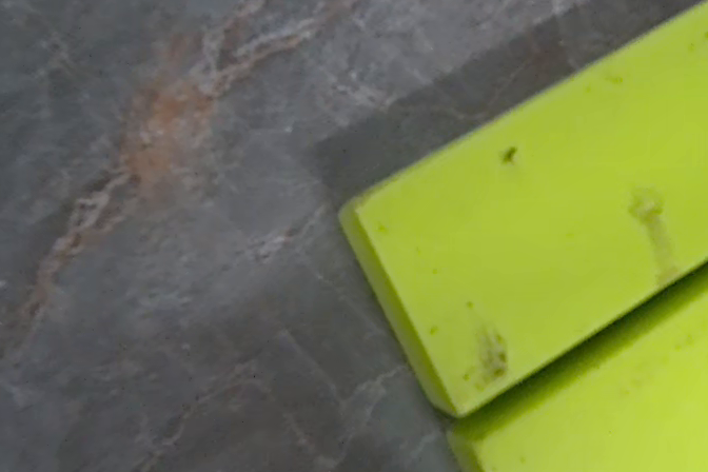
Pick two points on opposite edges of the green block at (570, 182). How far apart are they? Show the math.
Physical size ≈ 2.9 cm
Endpoints: (526, 102), (638, 303)
Size in pixels = sqrt((638 - 526)^2 + (303 - 102)^2) = 230 px
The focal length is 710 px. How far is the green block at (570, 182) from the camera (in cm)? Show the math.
Depth = focal length * physical size / size in pixels = 710 * 2.9 / 230 = 9.0 cm
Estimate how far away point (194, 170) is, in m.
0.099
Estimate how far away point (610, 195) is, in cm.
9.4
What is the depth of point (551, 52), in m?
0.109
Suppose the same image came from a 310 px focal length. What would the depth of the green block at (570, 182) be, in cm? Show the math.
Depth = focal length * physical size / size in pixels = 310 * 2.9 / 230 = 3.9 cm
